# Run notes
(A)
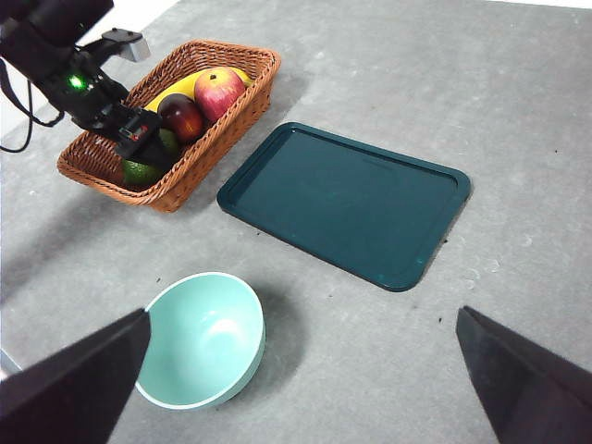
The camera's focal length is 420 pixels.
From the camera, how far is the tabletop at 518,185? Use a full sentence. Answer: From where the picture was taken, the tabletop at 518,185 is about 44.1 cm away.
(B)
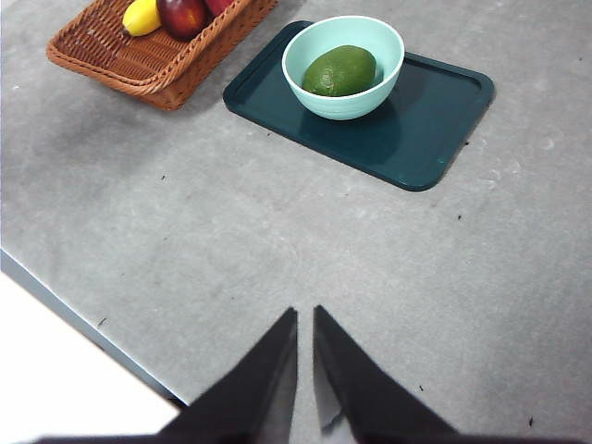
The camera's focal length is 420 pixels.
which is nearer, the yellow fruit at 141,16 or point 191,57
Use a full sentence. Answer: Between the yellow fruit at 141,16 and point 191,57, the one closer to the camera is point 191,57.
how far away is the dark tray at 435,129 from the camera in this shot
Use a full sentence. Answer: In this image, the depth of the dark tray at 435,129 is roughly 41.9 cm.
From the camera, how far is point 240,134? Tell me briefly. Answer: From the lens, point 240,134 is about 46.0 cm away.
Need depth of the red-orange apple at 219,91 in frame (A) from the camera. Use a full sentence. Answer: From where the picture was taken, the red-orange apple at 219,91 in frame (A) is about 53.5 cm away.
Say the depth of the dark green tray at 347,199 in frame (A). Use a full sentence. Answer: The z-distance from the camera to the dark green tray at 347,199 in frame (A) is 47.5 cm.
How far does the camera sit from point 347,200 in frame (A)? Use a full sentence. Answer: Seen from the camera, point 347,200 in frame (A) lies at a depth of 47.4 cm.
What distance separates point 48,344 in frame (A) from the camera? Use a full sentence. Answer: Looking through the camera, point 48,344 in frame (A) is about 44.7 cm away.
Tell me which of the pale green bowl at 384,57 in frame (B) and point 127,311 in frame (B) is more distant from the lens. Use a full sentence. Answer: Of the pair the pale green bowl at 384,57 in frame (B) and point 127,311 in frame (B), the one farther out is the pale green bowl at 384,57 in frame (B).
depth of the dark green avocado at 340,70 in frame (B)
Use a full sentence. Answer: The camera depth at the dark green avocado at 340,70 in frame (B) is 40.8 cm.
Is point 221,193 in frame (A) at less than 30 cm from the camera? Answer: Nope
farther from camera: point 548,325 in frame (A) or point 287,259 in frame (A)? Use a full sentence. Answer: Comparing point 548,325 in frame (A) with point 287,259 in frame (A), the object at greater depth is point 287,259 in frame (A).
